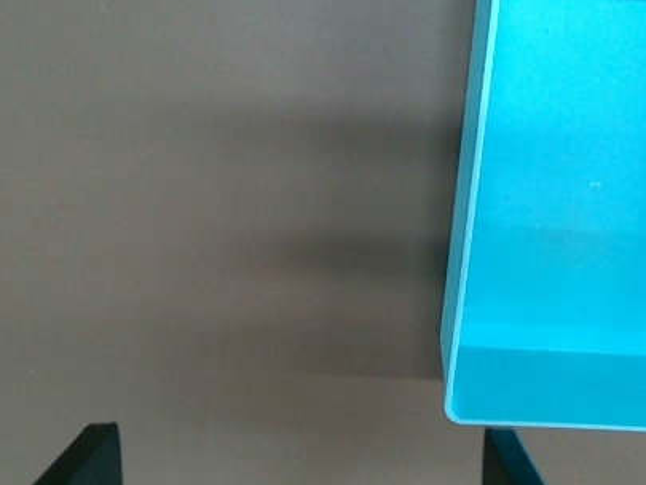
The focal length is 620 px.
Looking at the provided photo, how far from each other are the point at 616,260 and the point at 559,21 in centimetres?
20.3

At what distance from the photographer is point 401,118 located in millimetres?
478

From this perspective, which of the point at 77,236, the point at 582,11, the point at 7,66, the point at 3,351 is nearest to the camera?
the point at 582,11

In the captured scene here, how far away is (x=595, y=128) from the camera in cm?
47.5

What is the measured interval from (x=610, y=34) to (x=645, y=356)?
0.279 metres

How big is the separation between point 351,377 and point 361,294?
8.1 cm

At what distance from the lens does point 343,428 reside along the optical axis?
22.50 inches

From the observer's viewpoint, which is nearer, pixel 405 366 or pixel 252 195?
pixel 252 195

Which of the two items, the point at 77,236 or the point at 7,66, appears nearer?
the point at 7,66

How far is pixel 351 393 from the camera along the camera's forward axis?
22.02 inches

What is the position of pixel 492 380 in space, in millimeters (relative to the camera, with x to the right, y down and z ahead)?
(136, 111, 496)

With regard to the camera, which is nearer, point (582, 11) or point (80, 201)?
point (582, 11)

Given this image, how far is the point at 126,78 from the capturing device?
18.82 inches

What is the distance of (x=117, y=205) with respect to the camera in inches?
20.16

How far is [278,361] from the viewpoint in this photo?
55.2 cm

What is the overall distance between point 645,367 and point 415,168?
0.263 m

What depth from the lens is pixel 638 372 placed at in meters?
0.510

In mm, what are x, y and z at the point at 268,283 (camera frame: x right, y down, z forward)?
(-45, 34, 528)

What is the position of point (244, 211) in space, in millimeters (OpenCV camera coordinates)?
(-63, -26, 508)

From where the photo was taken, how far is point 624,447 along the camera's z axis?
566mm

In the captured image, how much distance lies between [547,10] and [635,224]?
189 mm

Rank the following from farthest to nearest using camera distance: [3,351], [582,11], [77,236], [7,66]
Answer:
1. [3,351]
2. [77,236]
3. [7,66]
4. [582,11]
